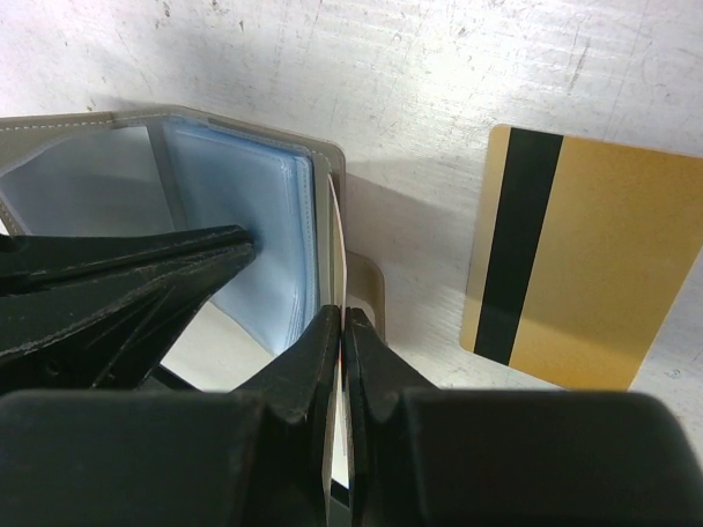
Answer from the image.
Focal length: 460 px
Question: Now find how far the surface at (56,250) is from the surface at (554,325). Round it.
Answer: 0.16m

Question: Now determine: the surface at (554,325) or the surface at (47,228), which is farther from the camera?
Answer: the surface at (47,228)

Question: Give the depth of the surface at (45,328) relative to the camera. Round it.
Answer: 0.13m

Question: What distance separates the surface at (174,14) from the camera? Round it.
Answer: 0.15m

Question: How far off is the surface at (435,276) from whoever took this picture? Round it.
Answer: 0.16m

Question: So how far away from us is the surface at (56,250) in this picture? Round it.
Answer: 0.14m

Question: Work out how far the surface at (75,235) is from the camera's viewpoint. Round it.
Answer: 0.19m

